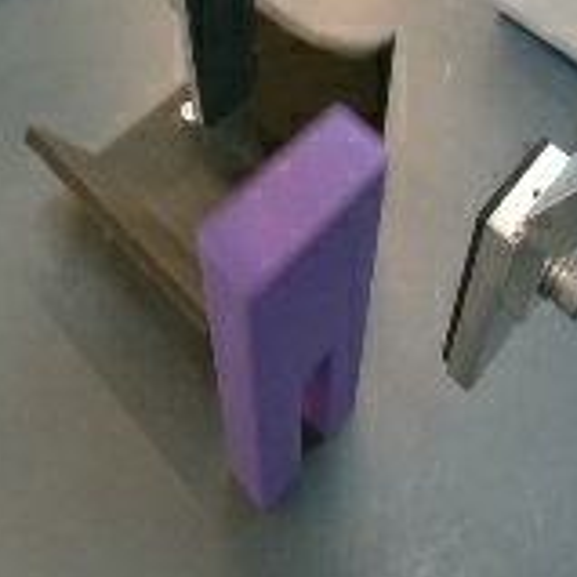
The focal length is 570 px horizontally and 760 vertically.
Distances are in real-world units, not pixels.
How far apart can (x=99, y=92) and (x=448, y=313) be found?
212 millimetres

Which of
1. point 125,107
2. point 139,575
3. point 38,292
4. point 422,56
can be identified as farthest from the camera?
point 422,56

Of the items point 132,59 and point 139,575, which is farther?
point 132,59

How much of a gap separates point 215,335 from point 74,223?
0.151 metres

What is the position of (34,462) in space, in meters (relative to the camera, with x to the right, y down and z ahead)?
(-0.098, 0.050, 0.219)

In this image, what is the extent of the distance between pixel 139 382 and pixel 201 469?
1.60 inches

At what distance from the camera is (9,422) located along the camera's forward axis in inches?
8.95

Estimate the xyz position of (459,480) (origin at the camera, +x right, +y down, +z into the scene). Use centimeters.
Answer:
(6.6, 5.6, 21.4)

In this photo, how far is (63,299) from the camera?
0.840 ft

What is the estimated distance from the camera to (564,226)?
0.332ft

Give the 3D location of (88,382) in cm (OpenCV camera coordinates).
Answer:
(-8.2, 2.9, 23.6)

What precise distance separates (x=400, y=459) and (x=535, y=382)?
0.065 m

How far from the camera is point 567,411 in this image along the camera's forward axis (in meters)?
0.227

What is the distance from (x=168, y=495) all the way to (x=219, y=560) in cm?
2.8

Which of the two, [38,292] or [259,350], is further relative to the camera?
[38,292]

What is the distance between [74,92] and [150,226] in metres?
0.114

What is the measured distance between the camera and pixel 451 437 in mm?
223

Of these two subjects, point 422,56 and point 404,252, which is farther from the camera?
point 422,56

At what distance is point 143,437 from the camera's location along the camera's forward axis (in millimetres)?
224

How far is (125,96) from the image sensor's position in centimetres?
32.2

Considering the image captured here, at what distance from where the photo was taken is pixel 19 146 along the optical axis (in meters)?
0.303

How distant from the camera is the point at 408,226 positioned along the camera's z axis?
0.276 metres

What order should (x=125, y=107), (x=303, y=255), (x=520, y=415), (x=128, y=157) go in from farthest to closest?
(x=125, y=107), (x=128, y=157), (x=520, y=415), (x=303, y=255)
